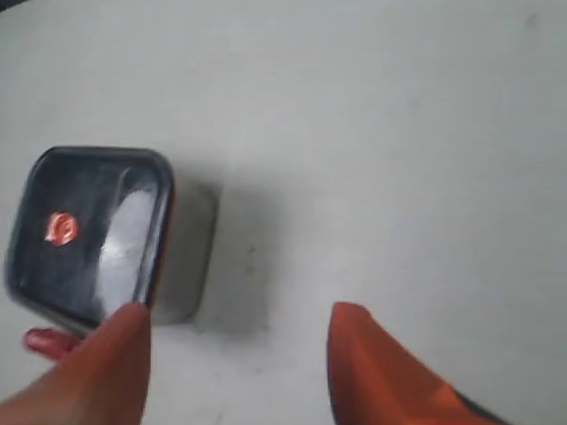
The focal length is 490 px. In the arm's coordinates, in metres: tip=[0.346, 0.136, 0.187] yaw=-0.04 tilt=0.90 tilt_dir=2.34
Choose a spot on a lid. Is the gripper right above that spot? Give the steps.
Lid: pixel (87, 249)
Going straight down, the gripper lands at: (492, 329)
Offset right in the image ≈ -0.283 m
Offset up in the image ≈ 0.057 m
Image right, in the arm's axes = (cos(yaw), sin(yaw)) = (cos(-0.04), sin(-0.04)) = (0.999, -0.040)
Image up, in the arm's axes = (-sin(yaw), cos(yaw)) = (0.040, 0.999)
Move = offset right × image right + offset up × image up = -0.283 × (0.999, -0.040) + 0.057 × (0.040, 0.999) = (-0.280, 0.068) m
Goal = tip + move = (0.346, 0.136) + (-0.280, 0.068) = (0.066, 0.204) m
Length of the move = √((-0.280)² + 0.068²) = 0.288 m
Lined up (within 0.02 m)? 0.288 ≥ 0.02, so no
